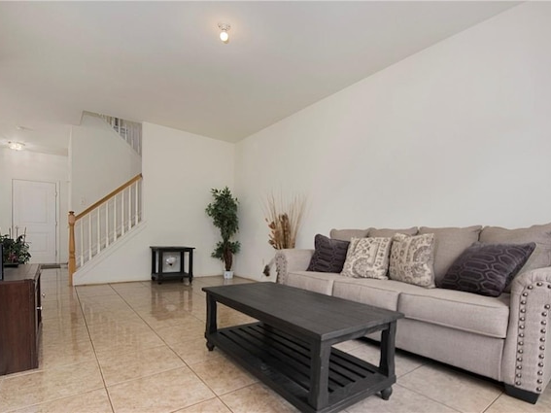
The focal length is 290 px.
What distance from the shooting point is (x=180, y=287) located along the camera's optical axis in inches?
181

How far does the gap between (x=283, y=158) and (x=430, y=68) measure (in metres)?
2.34

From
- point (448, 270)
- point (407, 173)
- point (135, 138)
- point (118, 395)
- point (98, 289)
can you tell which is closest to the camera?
point (118, 395)

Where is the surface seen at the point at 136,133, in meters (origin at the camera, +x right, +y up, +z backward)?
(-2.96, 1.55, -6.16)

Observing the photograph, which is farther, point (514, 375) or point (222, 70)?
point (222, 70)

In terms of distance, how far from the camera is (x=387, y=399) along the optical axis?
1.64m

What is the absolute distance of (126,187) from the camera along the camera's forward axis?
198 inches

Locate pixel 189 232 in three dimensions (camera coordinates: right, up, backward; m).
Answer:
(-1.64, -0.50, -5.58)

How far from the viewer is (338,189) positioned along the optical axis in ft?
12.3

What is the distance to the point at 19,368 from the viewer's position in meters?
1.82

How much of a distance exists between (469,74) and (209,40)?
94.1 inches

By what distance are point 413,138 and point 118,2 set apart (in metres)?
2.91

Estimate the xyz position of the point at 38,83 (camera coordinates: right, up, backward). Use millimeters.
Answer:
(-3039, 1580, -3679)

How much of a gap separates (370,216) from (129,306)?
2969 millimetres

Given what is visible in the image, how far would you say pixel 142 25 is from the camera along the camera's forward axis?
258 cm

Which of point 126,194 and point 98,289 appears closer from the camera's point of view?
point 98,289

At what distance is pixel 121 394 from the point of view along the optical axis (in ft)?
5.28

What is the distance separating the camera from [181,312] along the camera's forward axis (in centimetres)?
319

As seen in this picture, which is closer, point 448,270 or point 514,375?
point 514,375

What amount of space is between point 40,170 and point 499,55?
28.9 ft

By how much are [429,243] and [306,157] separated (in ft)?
7.33

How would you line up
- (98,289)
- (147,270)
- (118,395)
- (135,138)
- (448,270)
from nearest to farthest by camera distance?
(118,395) < (448,270) < (98,289) < (147,270) < (135,138)

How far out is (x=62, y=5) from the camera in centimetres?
233
